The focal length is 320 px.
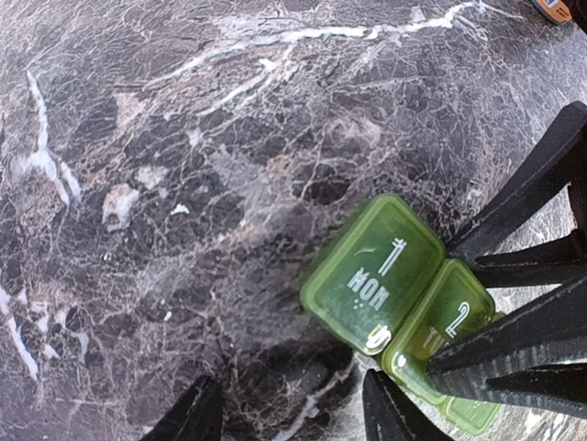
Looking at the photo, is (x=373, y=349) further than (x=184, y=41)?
No

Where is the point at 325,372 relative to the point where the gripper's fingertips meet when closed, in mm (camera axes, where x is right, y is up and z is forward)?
(11, 2, 8)

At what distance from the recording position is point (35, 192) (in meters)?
0.093

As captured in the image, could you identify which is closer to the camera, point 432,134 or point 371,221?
point 371,221

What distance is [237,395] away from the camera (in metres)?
0.096

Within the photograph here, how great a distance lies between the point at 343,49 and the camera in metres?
0.114

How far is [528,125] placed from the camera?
12.5 cm

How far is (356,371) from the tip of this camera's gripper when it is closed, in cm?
2.5

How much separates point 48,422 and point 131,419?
42 mm

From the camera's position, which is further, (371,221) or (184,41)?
(184,41)

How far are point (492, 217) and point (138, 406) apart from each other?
5.38 inches

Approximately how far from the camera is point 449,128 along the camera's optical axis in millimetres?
116

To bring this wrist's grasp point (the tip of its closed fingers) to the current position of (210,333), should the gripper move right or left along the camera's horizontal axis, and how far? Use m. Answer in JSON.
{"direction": "left", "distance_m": 0.027}

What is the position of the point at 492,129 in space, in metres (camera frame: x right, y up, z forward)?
(0.096, 0.043, 0.120)

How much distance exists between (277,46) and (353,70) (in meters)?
0.031

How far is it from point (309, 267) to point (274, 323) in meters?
0.022

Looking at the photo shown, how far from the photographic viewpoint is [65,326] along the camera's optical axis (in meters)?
0.090

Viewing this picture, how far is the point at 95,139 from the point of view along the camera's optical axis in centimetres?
9.8

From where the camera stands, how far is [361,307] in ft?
0.257

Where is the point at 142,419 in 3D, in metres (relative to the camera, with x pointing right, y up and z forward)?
(-0.052, -0.071, 0.090)

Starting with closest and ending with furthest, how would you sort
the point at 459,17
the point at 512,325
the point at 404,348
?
the point at 512,325 → the point at 404,348 → the point at 459,17

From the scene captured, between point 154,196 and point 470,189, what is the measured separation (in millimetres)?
121

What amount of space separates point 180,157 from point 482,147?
125 mm

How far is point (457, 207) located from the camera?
0.371 ft

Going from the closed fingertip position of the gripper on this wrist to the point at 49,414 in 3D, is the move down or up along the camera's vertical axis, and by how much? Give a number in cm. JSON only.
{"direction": "down", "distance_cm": 2.3}

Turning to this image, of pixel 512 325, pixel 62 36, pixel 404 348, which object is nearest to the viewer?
pixel 512 325

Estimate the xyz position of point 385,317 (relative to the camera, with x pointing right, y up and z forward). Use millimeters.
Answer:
(27, -26, 79)
